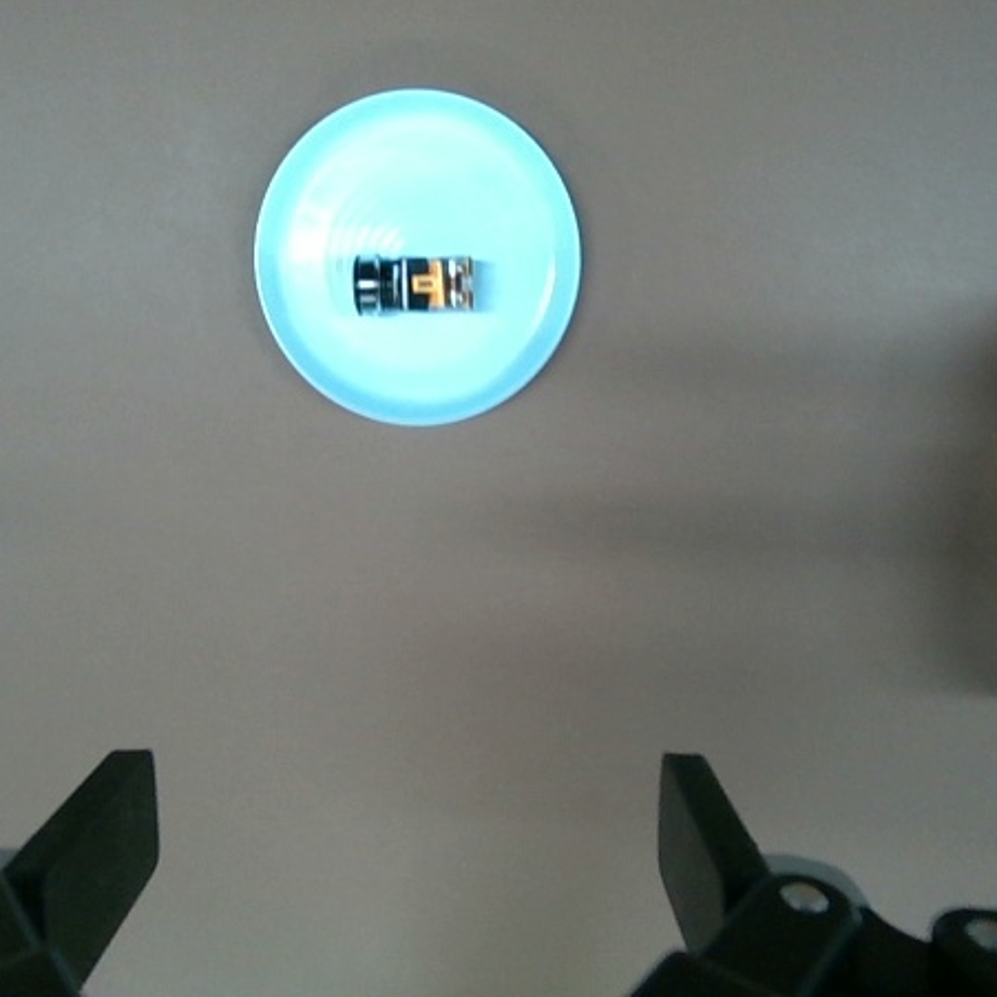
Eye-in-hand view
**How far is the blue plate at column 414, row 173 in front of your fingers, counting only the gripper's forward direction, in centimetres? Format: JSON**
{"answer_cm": 34.1}

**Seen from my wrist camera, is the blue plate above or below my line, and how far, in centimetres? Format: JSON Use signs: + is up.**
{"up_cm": 20.5}

